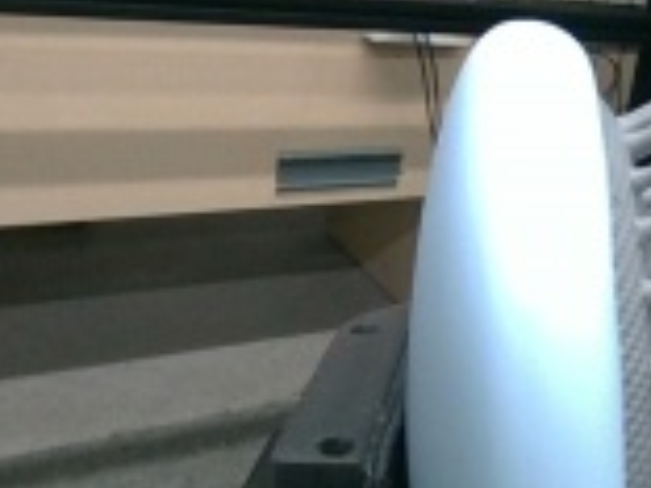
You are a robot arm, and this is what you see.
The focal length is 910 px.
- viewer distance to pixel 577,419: 6.7 cm
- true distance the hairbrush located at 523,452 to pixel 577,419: 0.5 cm
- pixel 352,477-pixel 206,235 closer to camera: pixel 352,477
